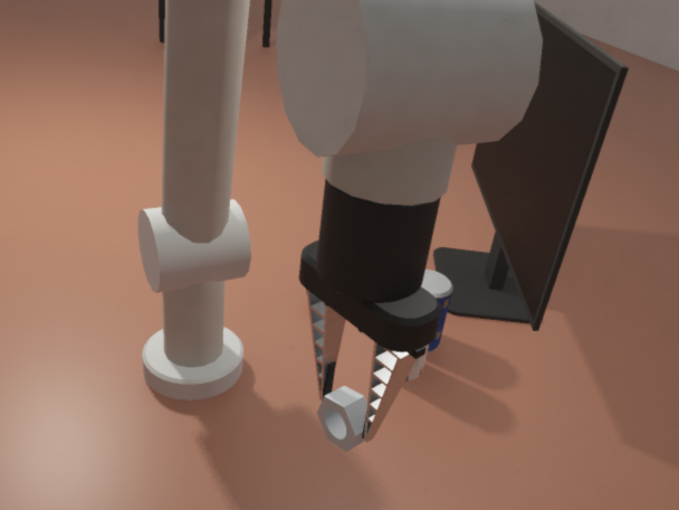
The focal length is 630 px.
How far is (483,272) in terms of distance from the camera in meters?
1.17

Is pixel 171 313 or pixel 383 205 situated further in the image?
pixel 171 313

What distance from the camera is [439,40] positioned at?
11.54 inches

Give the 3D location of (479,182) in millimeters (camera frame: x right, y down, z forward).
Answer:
(279, -143, 1246)

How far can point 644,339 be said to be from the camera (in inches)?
41.64

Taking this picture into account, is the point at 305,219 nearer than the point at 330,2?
No

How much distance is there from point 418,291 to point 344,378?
0.51 metres

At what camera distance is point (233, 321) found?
976mm

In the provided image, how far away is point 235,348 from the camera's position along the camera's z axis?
34.20 inches

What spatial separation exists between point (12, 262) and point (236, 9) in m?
0.67

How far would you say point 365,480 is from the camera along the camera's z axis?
29.27 inches

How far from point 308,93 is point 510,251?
0.72 meters

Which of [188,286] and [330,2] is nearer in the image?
[330,2]

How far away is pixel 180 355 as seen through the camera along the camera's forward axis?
81.9cm

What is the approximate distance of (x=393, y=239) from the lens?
0.36 meters

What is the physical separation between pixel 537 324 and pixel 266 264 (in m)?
0.50

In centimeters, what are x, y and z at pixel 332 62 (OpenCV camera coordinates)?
(-0.3, -9.2, 30.5)
